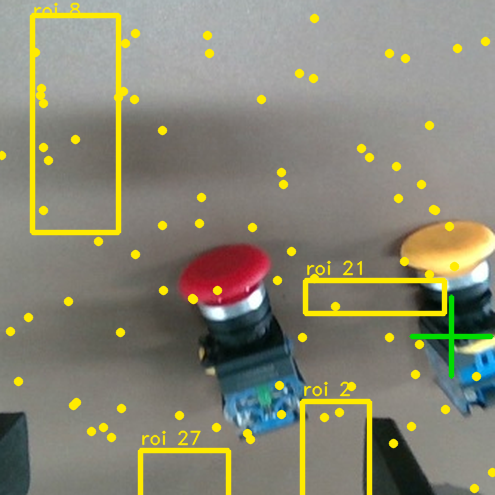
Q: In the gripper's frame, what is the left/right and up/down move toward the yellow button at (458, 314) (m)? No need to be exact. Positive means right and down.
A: (0.11, -0.01)
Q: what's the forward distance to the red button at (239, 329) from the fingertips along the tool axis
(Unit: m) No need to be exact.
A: 0.07
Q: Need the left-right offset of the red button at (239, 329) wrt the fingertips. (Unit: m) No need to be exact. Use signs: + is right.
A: 0.01
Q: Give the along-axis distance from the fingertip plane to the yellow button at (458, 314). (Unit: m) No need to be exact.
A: 0.08
